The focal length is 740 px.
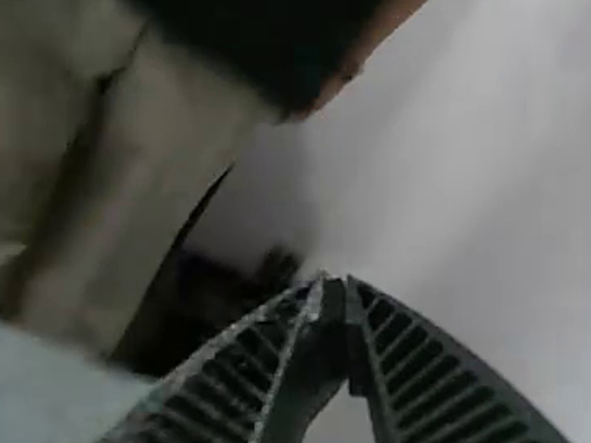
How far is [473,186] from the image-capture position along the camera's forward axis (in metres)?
1.002

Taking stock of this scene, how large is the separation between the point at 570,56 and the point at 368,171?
46.1cm

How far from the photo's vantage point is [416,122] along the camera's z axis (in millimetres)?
1208

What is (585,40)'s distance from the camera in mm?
891

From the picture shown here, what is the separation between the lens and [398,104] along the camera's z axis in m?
1.278

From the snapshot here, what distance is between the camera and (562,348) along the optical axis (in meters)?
0.744

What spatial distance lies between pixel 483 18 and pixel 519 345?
55.7cm

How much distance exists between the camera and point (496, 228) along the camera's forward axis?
921mm

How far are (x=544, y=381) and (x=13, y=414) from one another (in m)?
0.500

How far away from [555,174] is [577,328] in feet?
0.667

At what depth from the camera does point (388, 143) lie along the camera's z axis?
127.0cm

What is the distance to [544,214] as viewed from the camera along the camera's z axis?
33.34 inches

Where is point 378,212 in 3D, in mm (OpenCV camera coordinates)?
(136, -15, 1215)

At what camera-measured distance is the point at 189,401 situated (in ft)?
0.334

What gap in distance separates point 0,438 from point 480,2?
93.5 centimetres

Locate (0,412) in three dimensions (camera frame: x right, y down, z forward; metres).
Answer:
(-0.202, 0.132, 0.539)

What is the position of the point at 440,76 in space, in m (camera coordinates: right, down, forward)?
(0.234, -0.235, 1.187)
